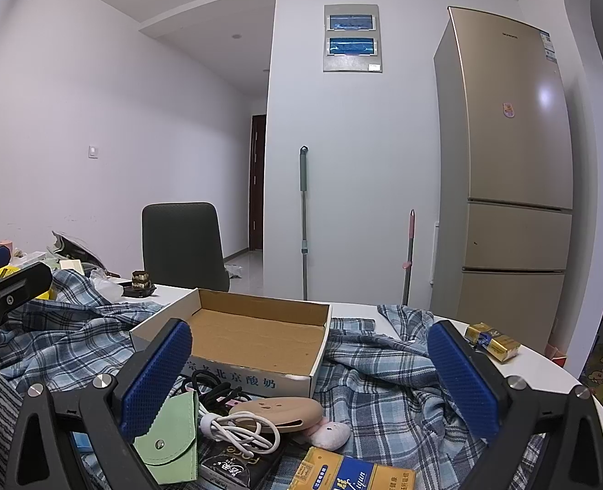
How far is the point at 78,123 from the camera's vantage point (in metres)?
1.34

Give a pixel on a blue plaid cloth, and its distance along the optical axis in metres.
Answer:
(382, 397), 0.274 metres

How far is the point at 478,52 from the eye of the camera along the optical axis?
72.7 centimetres

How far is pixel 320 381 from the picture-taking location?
12.10 inches

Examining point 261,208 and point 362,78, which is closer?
point 362,78

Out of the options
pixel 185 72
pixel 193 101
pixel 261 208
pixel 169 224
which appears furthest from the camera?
pixel 261 208

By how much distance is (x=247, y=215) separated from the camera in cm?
440.5

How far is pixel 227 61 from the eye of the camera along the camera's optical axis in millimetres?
2661

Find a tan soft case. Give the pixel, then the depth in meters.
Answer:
(281, 410), 0.211 meters

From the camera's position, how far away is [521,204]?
0.80 metres

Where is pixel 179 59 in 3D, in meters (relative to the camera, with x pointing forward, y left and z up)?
(2.240, 1.273, 1.908)

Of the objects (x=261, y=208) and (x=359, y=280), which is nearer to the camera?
(x=359, y=280)

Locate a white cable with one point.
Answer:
(240, 431)

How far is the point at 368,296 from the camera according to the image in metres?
1.51

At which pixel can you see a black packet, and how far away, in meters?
[235,470], 0.154 meters

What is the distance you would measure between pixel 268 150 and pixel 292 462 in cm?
151.7

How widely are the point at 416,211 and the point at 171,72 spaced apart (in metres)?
2.57

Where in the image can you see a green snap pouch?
(171,438)

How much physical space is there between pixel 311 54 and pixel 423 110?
71.3cm

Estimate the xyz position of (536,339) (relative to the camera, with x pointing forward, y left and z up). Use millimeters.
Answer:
(842, -1011, -418)

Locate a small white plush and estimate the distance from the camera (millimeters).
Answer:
(331, 433), 193 millimeters

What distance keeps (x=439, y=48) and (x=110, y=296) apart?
162.7 centimetres

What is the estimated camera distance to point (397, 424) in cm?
22.9
